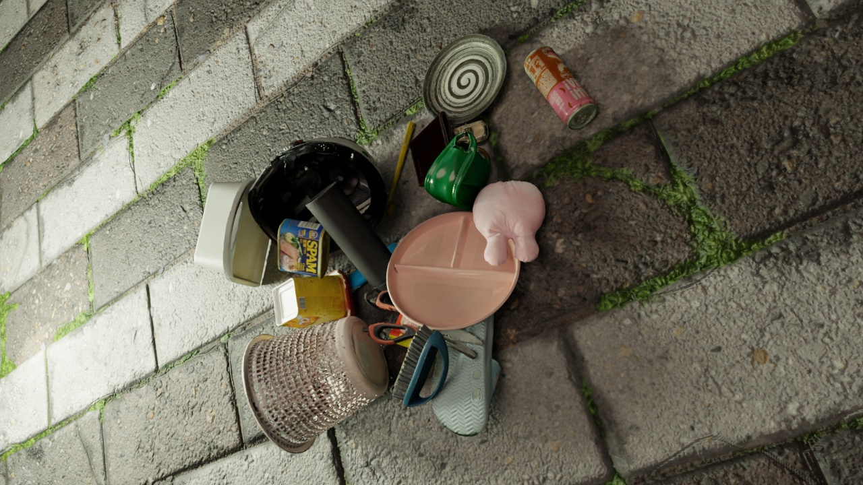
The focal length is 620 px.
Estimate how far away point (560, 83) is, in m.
0.99
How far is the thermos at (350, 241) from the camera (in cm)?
109.4
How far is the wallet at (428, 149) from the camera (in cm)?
113.8
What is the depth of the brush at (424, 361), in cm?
97.7
